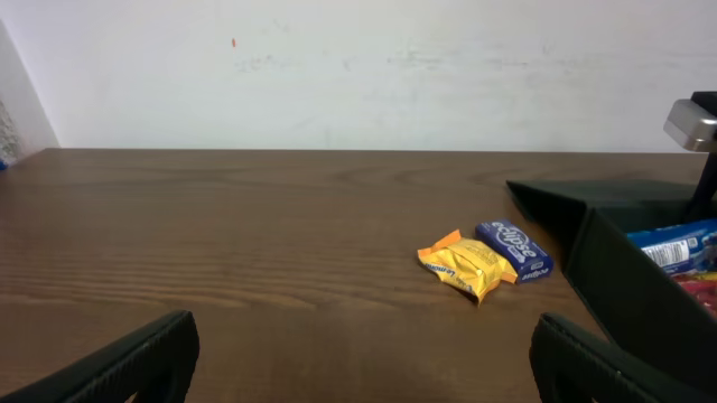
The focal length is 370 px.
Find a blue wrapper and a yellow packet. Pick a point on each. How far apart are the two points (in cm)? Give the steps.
Blue wrapper: pixel (501, 235), depth ≈ 36.8 cm
Yellow packet: pixel (466, 264), depth ≈ 32.9 cm
Offset in the image plane ≈ 5.2 cm
Depth offset = 36.8 - 32.9 = 3.9 cm
Total distance = √(offset in the image plane² + depth offset²) = √(5.2² + 3.9²) = 6.5 cm
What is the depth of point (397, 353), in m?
0.280
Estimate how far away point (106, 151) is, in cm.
61.2
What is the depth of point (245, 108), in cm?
58.7
